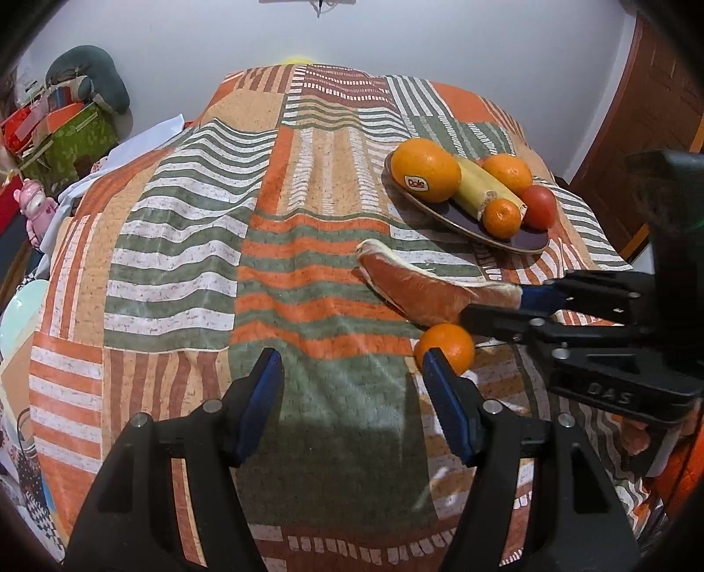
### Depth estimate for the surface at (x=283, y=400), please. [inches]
About 5 in.

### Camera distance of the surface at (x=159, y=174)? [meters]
About 0.19 m.

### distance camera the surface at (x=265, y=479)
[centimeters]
About 10 cm.

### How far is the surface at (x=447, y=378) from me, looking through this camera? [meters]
About 0.09 m.

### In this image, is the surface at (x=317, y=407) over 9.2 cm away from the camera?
Yes.

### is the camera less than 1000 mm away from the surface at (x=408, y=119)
Yes.

